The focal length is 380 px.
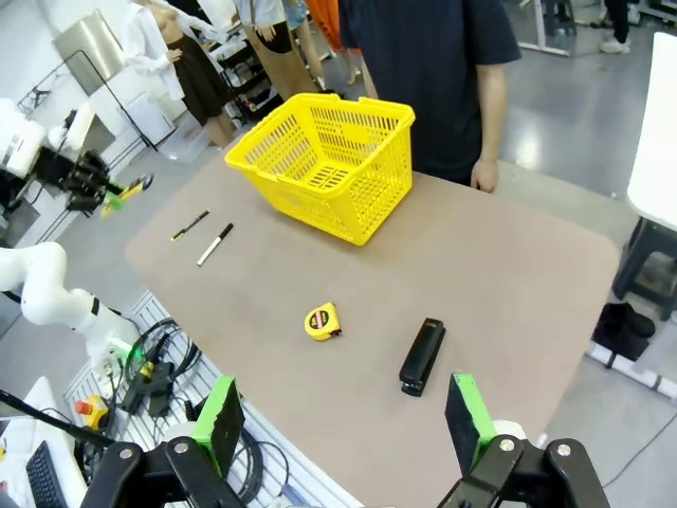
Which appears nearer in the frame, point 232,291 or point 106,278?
point 232,291

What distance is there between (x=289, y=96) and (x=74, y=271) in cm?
248.9

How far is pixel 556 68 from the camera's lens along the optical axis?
2.475 metres

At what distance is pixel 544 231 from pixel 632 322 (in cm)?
98.8

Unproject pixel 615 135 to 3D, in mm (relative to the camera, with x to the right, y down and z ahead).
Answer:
(1747, -808, 1891)

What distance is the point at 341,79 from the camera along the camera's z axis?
325.3cm

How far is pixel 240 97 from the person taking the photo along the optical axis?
3.144 meters

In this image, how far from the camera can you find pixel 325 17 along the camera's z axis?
262.0cm

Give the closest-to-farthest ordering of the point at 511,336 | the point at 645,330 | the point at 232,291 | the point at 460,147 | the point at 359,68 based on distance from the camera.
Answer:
the point at 511,336 → the point at 232,291 → the point at 460,147 → the point at 645,330 → the point at 359,68

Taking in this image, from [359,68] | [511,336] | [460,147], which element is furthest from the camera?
[359,68]

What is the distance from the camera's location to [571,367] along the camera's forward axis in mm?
487

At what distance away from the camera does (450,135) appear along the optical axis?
2.932 ft

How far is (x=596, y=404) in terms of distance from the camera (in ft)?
3.750

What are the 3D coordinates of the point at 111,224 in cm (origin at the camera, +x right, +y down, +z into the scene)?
(-213.3, -36.4, 315.9)

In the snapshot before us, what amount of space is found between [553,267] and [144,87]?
14.320 ft

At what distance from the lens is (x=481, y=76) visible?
0.777 metres

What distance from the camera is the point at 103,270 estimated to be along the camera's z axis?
2743mm

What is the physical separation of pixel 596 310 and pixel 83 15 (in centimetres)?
455.8

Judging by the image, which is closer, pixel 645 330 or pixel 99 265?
pixel 645 330

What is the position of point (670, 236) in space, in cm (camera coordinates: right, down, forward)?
(117.0, -9.6, 99.1)

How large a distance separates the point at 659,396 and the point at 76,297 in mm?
1969

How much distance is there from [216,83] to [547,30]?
316.6cm
